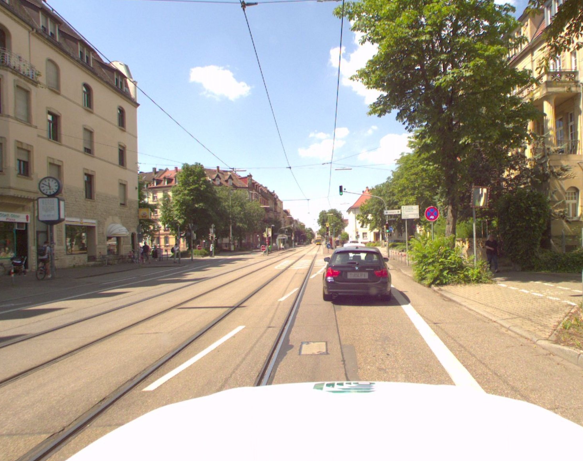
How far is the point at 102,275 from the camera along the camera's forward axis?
24896mm

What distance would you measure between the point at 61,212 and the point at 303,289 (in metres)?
14.9

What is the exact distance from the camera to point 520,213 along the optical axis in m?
14.1

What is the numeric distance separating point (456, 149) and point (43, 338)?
12.3 metres

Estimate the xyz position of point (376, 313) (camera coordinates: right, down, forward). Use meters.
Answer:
(1.87, 1.77, 8.03)

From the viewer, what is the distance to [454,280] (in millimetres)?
12344

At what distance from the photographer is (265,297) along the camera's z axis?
429 inches

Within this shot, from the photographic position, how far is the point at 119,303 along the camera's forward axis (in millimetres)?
11310

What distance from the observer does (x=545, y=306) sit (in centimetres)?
767

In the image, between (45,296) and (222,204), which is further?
(222,204)

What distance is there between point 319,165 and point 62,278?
48.4 ft

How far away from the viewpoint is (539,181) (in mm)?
19722

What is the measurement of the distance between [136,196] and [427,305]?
35.8m

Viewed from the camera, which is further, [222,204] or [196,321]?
[222,204]

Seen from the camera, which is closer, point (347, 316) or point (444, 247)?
point (347, 316)

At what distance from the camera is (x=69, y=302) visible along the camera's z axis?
12.6 m

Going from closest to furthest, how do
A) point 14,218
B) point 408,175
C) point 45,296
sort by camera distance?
point 45,296
point 14,218
point 408,175

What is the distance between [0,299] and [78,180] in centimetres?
1800

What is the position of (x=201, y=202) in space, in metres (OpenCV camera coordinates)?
(-12.27, -3.81, 56.31)

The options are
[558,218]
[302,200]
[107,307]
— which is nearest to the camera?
[107,307]

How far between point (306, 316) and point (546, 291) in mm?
6735

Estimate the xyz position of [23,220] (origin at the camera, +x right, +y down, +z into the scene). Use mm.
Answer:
(-15494, -564, 24767)

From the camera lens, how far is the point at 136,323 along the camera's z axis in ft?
27.2
